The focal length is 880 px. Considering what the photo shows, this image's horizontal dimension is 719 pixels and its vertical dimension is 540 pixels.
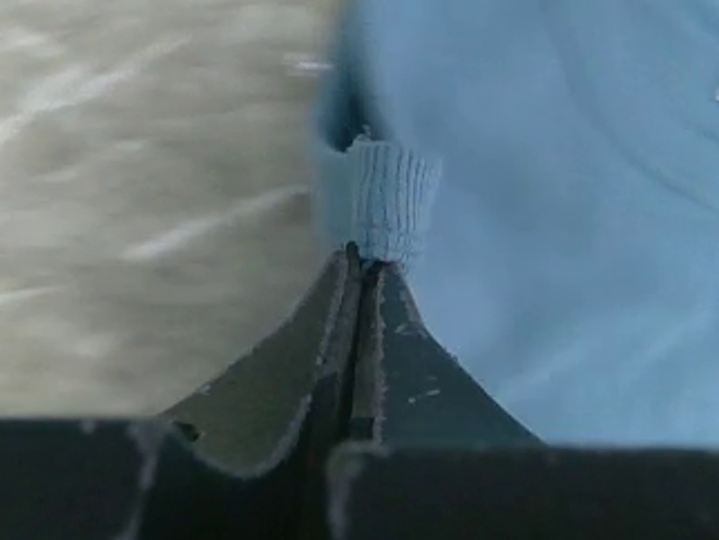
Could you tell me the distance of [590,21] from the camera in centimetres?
24.2

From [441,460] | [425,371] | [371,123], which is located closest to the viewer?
[441,460]

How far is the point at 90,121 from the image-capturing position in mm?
215

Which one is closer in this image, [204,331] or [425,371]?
[425,371]

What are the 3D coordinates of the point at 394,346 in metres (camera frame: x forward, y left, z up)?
(0.102, -0.004, -0.009)

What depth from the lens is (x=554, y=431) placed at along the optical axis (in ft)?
0.930

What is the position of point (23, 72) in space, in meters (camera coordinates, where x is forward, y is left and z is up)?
(0.207, 0.080, 0.047)

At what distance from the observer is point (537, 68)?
0.243 metres

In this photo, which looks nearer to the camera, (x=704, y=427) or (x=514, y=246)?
(x=514, y=246)

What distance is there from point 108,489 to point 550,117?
0.230 metres

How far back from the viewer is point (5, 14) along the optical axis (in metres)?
0.202

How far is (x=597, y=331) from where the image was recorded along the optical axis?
276 millimetres

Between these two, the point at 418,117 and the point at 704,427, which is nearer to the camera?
the point at 418,117

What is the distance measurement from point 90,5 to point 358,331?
135 mm

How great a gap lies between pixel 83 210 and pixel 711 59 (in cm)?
18.7

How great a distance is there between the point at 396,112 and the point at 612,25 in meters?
0.071

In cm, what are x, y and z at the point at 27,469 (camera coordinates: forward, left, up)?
(3.5, 1.2, -0.7)

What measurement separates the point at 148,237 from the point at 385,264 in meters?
0.107

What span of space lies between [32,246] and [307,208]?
0.228ft

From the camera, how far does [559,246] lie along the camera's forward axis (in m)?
0.263

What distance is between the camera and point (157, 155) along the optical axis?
0.222 metres

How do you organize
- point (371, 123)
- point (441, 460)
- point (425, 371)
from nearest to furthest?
1. point (441, 460)
2. point (425, 371)
3. point (371, 123)

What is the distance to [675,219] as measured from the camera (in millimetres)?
272
